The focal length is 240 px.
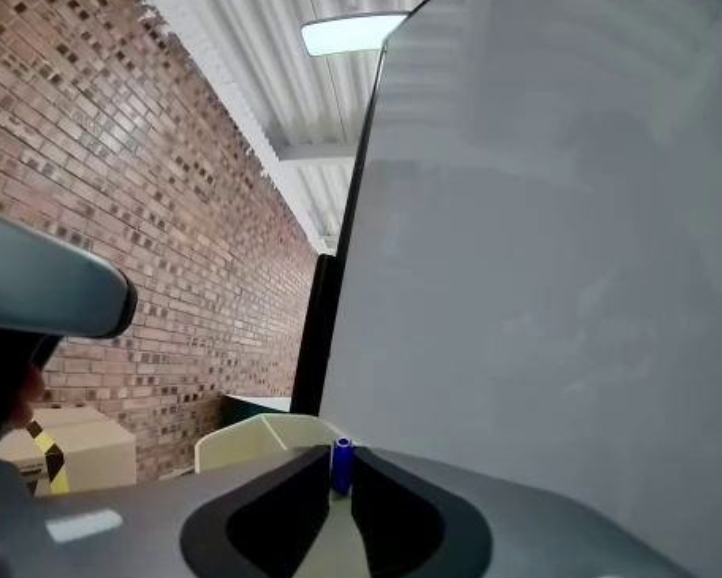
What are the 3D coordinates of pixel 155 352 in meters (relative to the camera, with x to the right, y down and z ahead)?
(-1.104, 0.301, 1.001)

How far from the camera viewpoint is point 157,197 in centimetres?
98.3

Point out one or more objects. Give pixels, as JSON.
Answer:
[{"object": "marker", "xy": [339, 466]}]

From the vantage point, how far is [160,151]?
94.6 cm

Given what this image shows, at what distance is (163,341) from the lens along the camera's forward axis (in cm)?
106.0

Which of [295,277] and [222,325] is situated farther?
[295,277]

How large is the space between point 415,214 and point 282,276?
2.46m

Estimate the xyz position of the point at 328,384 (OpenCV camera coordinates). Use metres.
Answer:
(-0.028, 0.083, 0.198)

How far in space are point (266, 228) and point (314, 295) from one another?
82.67 inches

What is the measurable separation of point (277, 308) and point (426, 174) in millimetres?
2417

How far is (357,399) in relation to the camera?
17.6 centimetres

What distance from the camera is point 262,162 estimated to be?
1.88 metres

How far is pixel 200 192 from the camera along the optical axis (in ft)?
4.19

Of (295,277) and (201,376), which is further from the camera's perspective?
(295,277)

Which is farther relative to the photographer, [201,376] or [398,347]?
[201,376]

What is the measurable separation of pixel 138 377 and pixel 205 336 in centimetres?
53.7

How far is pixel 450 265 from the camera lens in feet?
0.55

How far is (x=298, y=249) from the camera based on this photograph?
2815 mm
